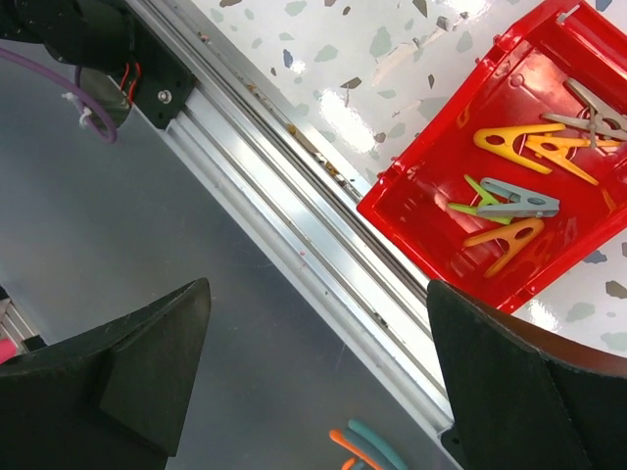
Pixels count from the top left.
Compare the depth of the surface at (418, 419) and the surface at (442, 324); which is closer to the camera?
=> Should be the surface at (442, 324).
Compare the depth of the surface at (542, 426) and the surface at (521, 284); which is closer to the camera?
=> Should be the surface at (542, 426).
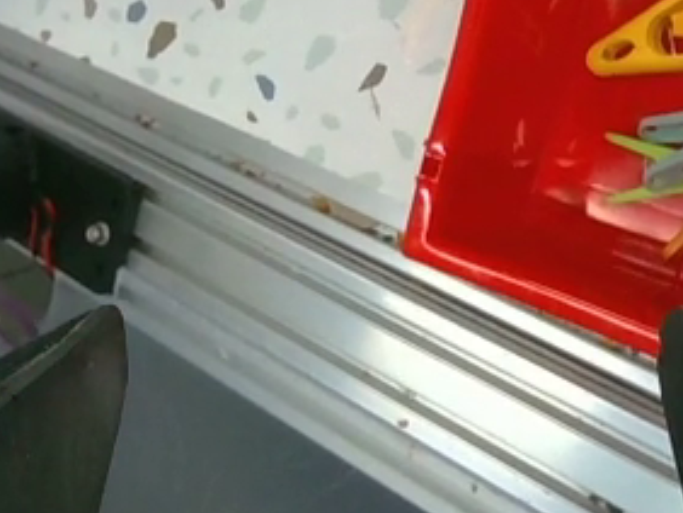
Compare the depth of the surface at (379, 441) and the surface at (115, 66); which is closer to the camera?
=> Should be the surface at (379, 441).
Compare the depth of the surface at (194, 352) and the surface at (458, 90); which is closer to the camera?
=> Should be the surface at (458, 90).
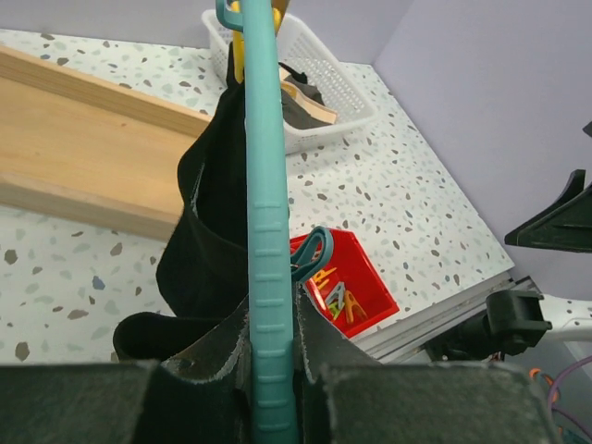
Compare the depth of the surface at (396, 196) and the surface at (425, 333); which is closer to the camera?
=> Should be the surface at (425, 333).
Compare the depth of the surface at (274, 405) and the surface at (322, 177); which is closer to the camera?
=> Should be the surface at (274, 405).
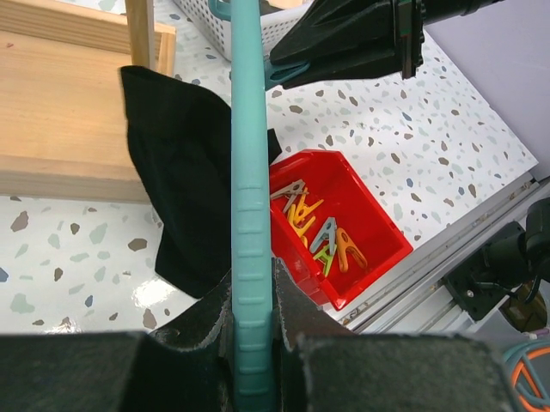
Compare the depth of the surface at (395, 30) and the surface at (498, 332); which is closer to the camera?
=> Should be the surface at (395, 30).
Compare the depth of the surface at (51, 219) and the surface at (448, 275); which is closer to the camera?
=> Should be the surface at (51, 219).
